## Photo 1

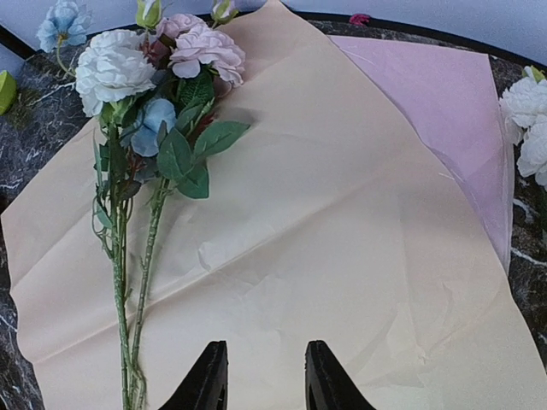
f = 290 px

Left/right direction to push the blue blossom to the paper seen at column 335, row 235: right.
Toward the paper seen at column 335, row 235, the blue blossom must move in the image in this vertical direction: down.
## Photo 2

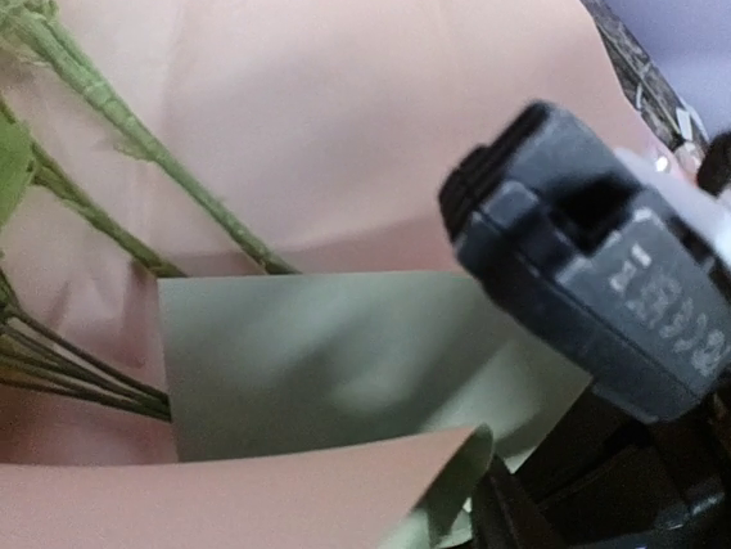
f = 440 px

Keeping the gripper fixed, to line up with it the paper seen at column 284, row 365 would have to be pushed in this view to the right.
